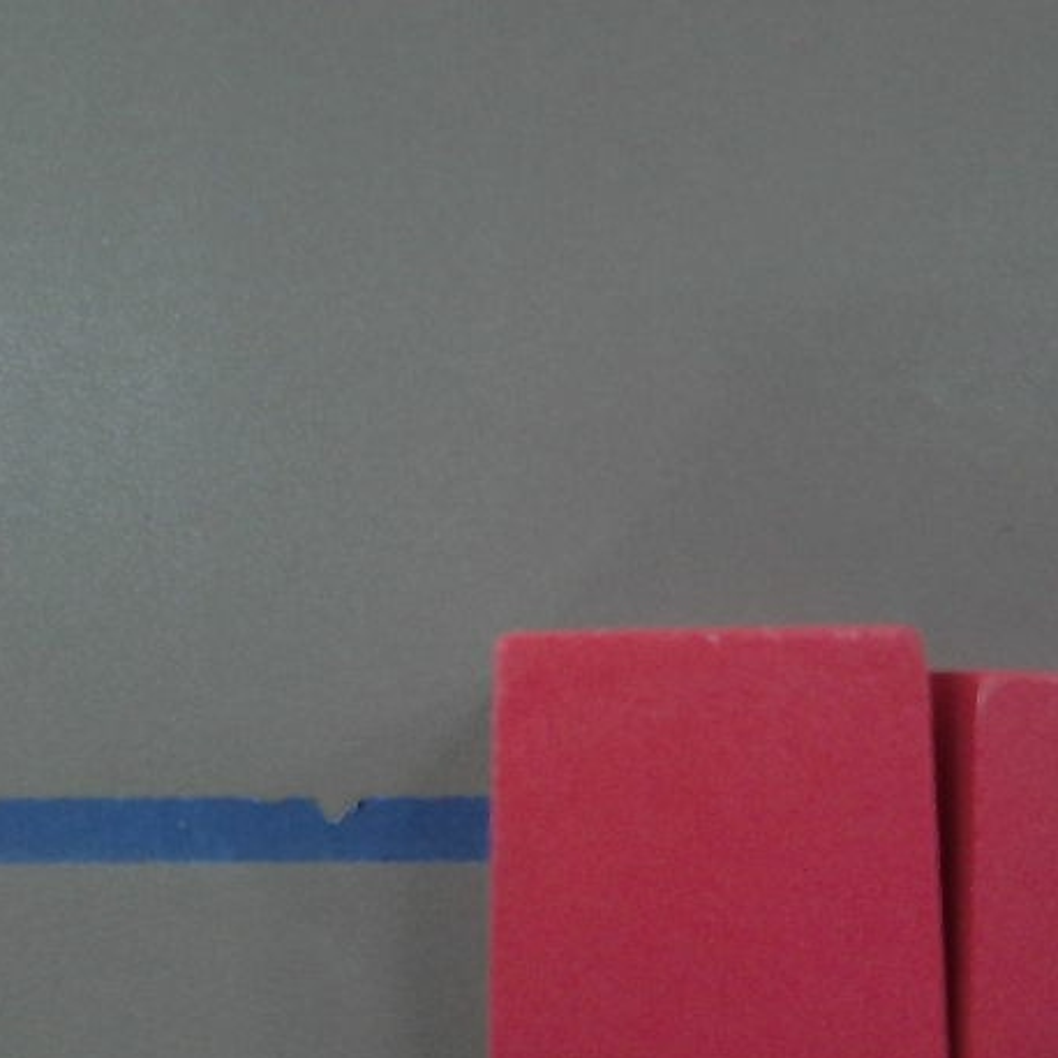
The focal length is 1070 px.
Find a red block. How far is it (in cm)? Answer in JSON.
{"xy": [719, 913], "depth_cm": 11.8}
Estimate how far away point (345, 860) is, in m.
0.167
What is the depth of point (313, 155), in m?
0.182
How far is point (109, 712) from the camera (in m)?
0.170
